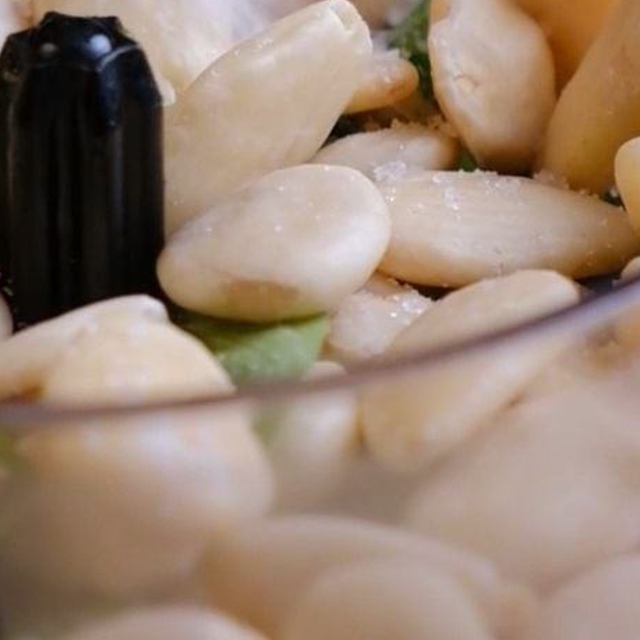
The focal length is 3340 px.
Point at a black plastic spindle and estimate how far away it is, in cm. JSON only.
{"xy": [73, 168], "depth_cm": 23.1}
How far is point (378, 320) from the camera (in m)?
0.228
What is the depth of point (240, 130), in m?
0.244
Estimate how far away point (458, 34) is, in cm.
26.5
